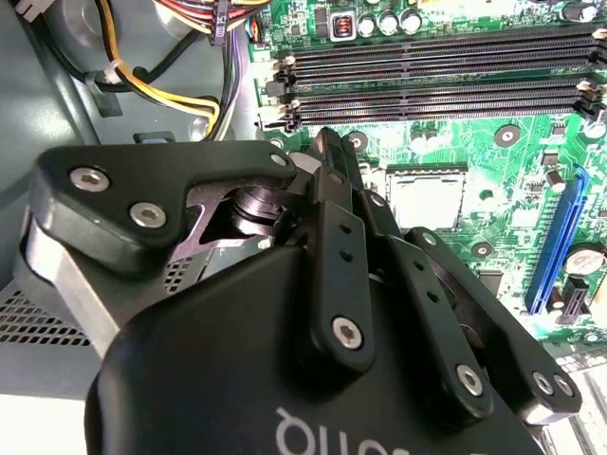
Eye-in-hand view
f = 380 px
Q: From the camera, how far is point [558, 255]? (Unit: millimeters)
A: It's roughly 214 millimeters from the lens.
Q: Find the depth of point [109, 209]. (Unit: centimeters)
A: Close to 7.1 centimeters.
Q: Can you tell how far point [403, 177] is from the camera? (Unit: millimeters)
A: 205 millimeters.
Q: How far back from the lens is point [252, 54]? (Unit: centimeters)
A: It's roughly 17.9 centimeters from the lens.
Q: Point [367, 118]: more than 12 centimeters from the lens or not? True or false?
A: True.
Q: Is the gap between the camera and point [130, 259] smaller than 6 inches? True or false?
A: True.
